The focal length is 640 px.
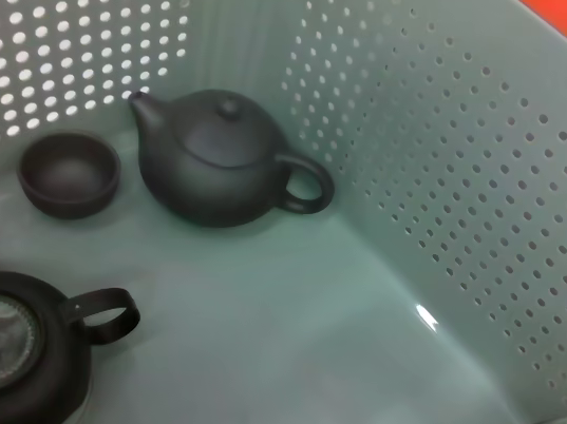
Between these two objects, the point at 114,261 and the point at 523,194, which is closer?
the point at 523,194

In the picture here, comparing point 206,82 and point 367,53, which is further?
point 206,82

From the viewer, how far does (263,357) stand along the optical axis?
32.0cm

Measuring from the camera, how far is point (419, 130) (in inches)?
11.83

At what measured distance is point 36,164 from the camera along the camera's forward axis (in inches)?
12.93

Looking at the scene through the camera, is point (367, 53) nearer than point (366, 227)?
Yes

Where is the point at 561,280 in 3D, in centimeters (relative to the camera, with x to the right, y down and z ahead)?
(12.2, 3.0, 27.8)

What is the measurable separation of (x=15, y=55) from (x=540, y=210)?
0.237 meters

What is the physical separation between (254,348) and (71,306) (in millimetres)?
94

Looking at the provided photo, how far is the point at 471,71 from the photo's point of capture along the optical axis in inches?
10.48

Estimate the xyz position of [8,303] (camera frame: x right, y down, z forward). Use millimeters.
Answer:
(-108, 36, 258)

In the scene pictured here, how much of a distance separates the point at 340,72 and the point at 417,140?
0.053 meters

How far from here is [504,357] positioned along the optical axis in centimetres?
32.3

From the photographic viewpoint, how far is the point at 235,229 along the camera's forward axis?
36.0 cm

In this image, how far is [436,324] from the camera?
1.140 feet

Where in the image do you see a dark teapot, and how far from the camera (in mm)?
(219, 158), 322 mm

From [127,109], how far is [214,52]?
5.7 centimetres

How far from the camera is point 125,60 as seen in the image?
33.0cm
